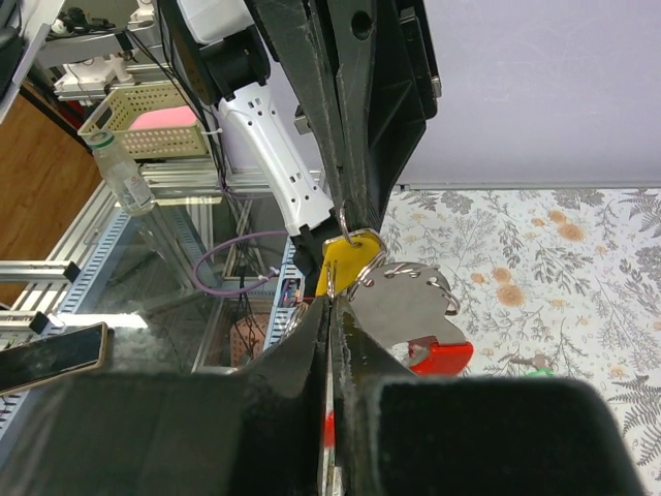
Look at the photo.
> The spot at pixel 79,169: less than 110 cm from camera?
No.
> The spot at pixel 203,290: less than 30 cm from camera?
No.
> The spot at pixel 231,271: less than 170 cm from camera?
Yes.
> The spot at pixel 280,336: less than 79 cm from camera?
Yes.
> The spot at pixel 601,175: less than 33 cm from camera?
No.
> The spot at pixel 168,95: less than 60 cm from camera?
No.
